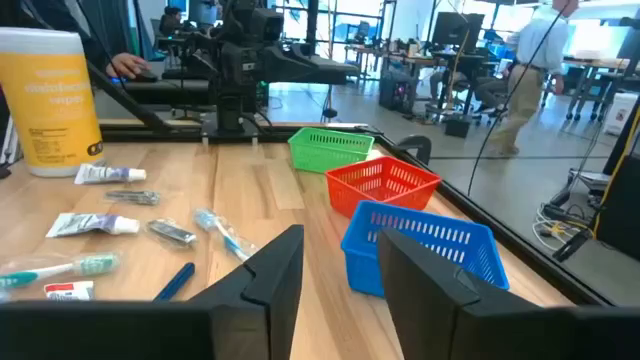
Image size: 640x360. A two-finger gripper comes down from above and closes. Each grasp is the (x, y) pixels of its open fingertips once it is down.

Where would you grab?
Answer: [[155, 246], [188, 226]]

